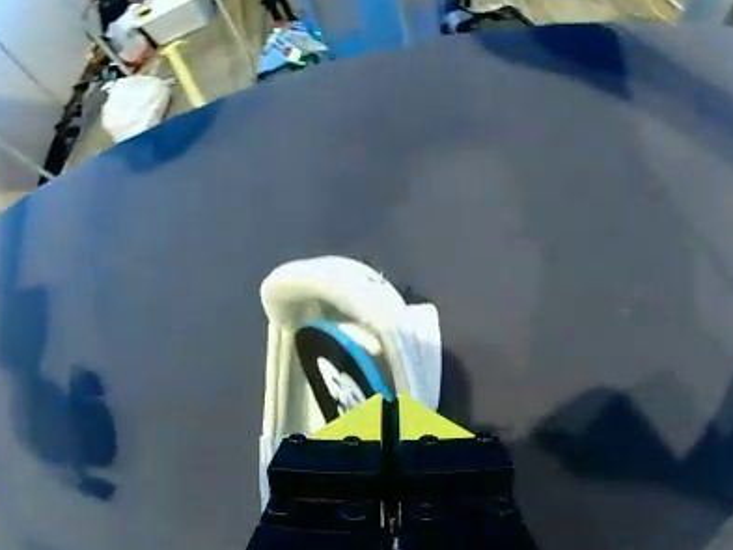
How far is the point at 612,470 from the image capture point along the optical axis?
202 millimetres

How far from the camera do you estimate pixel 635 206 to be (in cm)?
24.7

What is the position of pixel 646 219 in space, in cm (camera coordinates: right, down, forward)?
(21.1, -3.9, 24.2)

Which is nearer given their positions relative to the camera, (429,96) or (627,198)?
(627,198)

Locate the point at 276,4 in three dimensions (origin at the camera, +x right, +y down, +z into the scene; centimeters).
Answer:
(-29.2, -82.2, 98.4)

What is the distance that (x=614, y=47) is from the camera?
0.29 metres

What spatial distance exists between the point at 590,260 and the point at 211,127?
1.213 feet

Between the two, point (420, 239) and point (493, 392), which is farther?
point (420, 239)

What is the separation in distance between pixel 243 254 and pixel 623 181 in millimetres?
311

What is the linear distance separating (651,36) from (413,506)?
1.556 feet

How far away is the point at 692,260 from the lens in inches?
8.81

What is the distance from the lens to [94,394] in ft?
1.01

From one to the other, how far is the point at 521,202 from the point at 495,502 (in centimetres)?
24.2

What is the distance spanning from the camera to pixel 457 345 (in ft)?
0.83

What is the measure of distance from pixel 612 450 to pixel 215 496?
0.948 feet

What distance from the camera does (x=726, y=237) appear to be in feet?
0.72

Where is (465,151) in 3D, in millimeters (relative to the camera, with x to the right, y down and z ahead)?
(77, -96, 292)

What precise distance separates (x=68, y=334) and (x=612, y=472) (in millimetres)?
511

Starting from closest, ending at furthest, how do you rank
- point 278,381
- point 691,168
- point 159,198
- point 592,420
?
point 278,381 → point 592,420 → point 691,168 → point 159,198

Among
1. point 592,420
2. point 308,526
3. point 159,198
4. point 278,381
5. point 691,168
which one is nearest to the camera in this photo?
point 308,526

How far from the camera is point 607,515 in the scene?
7.59 inches

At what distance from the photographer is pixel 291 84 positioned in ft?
1.18

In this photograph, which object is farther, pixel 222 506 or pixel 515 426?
pixel 222 506
